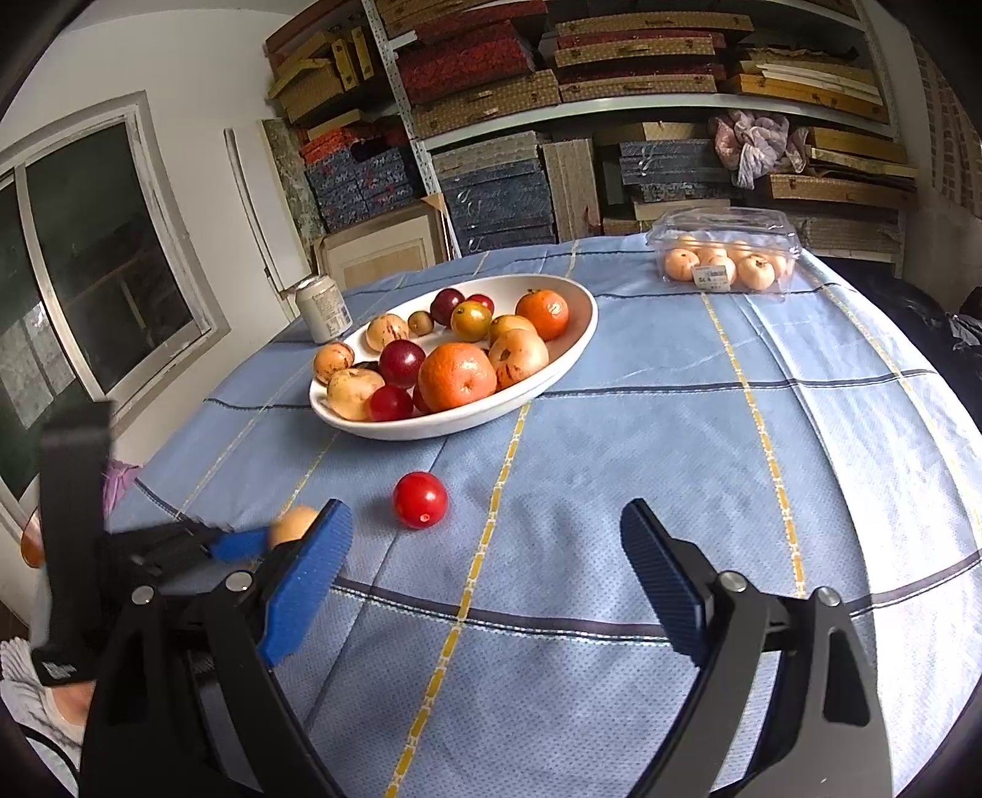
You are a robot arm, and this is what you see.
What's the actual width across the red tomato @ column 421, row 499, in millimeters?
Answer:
About 30 mm, judging by the image.
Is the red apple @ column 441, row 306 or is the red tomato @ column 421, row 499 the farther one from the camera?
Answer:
The red apple is the farther one.
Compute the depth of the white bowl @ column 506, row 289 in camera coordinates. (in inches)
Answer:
The white bowl @ column 506, row 289 sits about 15.8 in away.
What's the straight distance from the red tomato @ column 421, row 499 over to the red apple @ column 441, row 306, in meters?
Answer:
Roughly 0.247 m.
